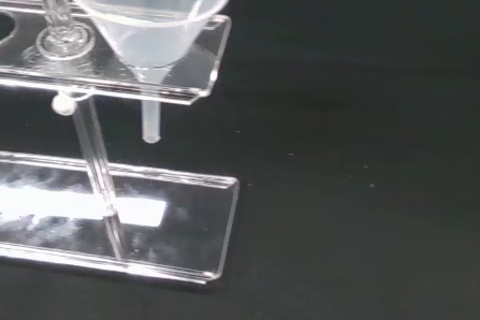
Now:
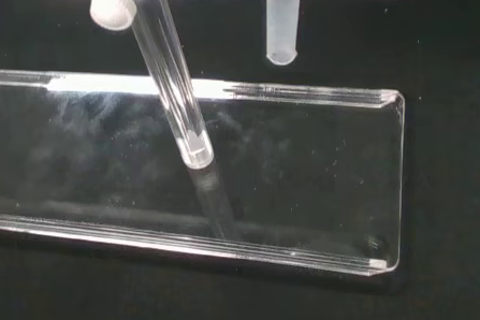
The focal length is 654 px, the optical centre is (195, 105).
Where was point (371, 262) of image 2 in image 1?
[204, 273]
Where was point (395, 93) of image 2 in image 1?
[234, 180]
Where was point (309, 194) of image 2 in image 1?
[175, 235]
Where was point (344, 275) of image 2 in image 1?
[188, 281]
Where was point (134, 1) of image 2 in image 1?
[76, 102]
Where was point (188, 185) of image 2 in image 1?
[100, 225]
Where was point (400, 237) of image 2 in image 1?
[224, 261]
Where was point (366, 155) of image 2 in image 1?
[212, 214]
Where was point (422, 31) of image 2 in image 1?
[258, 144]
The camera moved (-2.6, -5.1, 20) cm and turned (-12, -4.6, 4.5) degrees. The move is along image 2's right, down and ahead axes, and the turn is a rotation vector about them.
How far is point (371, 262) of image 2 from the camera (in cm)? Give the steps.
In image 1: (204, 273)
Lens distortion: small
With the camera's turn undone = (204, 273) rotated by (12, 4.6, -4.5) degrees = (263, 130)
Parallax in y = 130 - 262 = -132 px
Pixels from centre = 130 - 105 = 25 px
Depth = (focal length · move down - pixels from centre · move ahead) / parallax = (654 · (-5.1) - 25 · 20) / (-132) = (-3335.4 - 500) / (-132) = -3835.4 / (-132) = 29.1 cm
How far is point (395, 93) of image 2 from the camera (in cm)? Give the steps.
In image 1: (234, 180)
Lens distortion: small
With the camera's turn undone = (234, 180) rotated by (12, 4.6, -4.5) degrees = (288, 37)
Parallax in x = 288 - 395 = -107 px
Pixels from centre = 288 - 195 = 93 px
Depth = (focal length · move right - pixels from centre · move ahead) / parallax = (654 · (-2.6) - 93 · 20) / (-107) = (-1700.4 - 1860) / (-107) = -3560.4 / (-107) = 33.3 cm
